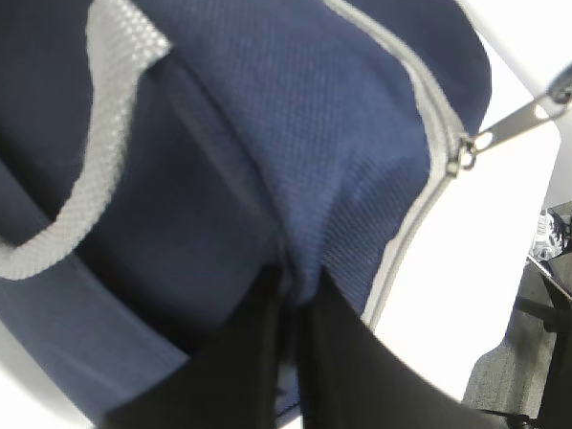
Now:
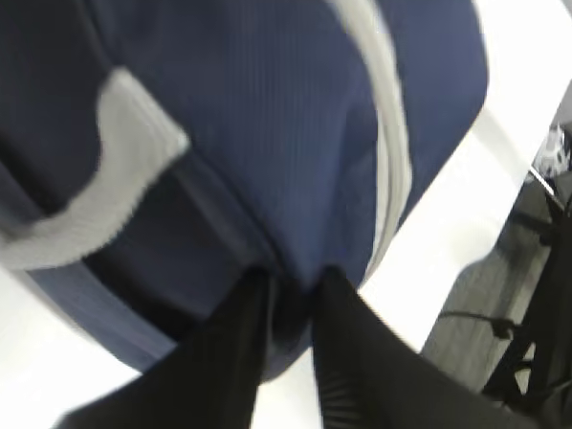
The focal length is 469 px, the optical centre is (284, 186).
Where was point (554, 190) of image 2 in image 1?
[551, 273]
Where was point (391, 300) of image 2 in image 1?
hidden
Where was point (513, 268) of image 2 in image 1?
[520, 358]
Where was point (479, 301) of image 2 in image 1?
[490, 395]
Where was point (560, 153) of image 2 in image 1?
[551, 237]
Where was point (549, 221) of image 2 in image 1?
[550, 305]
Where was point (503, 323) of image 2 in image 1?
[519, 418]
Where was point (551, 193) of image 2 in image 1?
[549, 276]
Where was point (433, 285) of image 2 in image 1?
[449, 376]
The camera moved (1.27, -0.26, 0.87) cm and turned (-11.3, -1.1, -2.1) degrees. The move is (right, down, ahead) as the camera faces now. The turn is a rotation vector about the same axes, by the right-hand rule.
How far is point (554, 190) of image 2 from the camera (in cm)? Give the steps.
In image 1: (551, 273)
Lens distortion: small
Corrected for the turn = (551, 273) rotated by (11.3, 1.1, 2.1) degrees = (556, 190)
Shift in x = 556 - 554 = 2 px, too small to triangulate
Depth by eye: about 121.7 cm
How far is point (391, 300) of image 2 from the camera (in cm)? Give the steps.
In image 1: hidden, so can't triangulate
Depth by eye: about 39.9 cm
